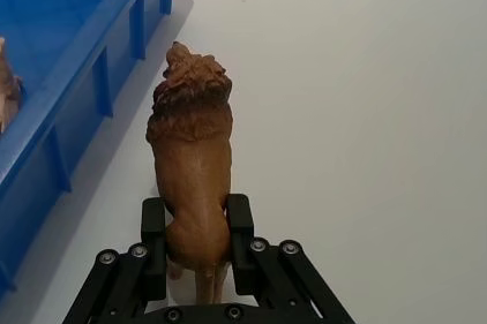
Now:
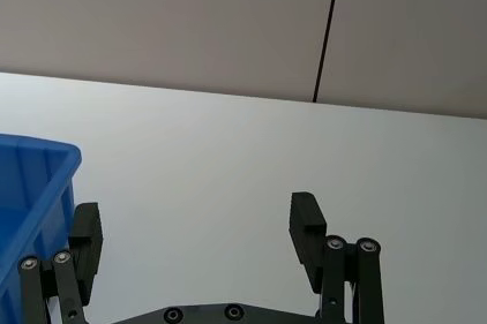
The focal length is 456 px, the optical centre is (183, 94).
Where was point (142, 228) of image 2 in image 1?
[249, 24]
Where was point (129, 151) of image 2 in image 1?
out of view
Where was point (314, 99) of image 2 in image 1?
out of view
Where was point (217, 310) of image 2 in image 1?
on the gripper
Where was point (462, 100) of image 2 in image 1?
out of view
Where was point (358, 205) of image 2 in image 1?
out of view
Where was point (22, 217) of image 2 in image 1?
out of view
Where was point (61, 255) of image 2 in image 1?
on the gripper
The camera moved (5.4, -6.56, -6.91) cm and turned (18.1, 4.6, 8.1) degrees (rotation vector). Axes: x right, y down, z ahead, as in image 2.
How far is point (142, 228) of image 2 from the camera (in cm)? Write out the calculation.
Match in image 1: (249, 24)
Lens distortion: small
With the camera's turn undone = (249, 24) rotated by (-18.1, -4.6, -8.1) degrees = (212, 163)
Disparity in x = 212 - 142 = 70 px
Pixels from centre = 212 - 183 = 29 px
Depth = (focal length × move right - pixels from centre × move ahead) / disparity = (456 × 5.4 - 29 × (-6.91)) / 70 = (2462.4 - (-200.39)) / 70 = 2662.79 / 70 = 38.0 cm
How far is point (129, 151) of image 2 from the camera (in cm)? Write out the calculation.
Match in image 1: out of view, so can't triangulate
Estimated depth ≈ 47.0 cm
